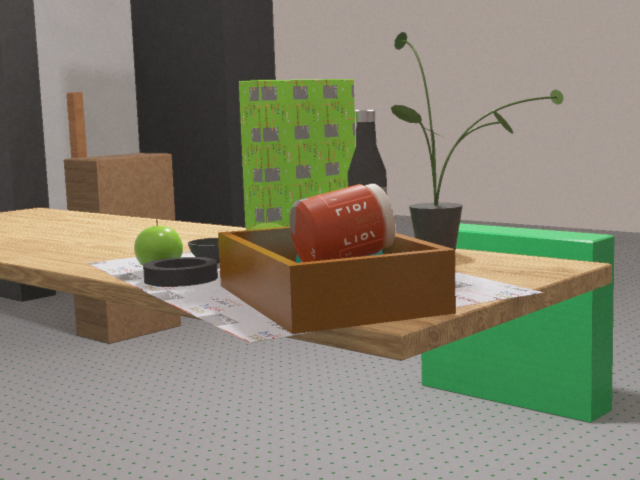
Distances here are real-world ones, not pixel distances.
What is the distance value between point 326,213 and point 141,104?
3388 mm

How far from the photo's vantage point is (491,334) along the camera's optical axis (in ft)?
8.583

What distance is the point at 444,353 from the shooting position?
2.736 m

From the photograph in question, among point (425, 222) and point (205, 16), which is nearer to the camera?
point (425, 222)

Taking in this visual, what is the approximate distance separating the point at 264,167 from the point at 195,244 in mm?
172

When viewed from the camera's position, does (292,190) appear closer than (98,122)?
Yes

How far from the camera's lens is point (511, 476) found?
2124 millimetres

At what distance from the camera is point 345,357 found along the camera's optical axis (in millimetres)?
3149

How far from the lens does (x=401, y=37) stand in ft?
4.959

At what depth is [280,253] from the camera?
1294 mm

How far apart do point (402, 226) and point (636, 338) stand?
311.6 centimetres

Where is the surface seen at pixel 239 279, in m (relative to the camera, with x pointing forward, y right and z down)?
(1.187, -0.103, 0.050)

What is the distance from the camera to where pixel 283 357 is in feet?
10.417

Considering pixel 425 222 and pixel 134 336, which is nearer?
pixel 425 222

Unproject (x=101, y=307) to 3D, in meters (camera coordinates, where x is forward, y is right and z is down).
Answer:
(3.429, -0.805, 0.249)

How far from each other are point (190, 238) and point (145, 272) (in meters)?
0.443

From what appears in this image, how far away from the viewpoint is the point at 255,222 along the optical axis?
1484 millimetres
